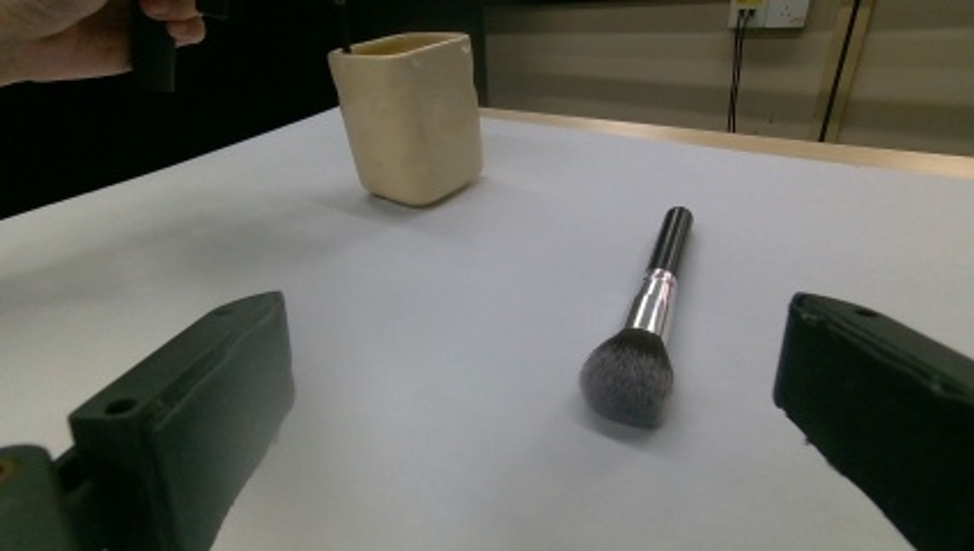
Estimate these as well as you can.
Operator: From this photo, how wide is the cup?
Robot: 98 mm
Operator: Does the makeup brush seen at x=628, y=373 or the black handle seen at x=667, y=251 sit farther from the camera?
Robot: The black handle
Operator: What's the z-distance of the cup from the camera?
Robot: 317 mm
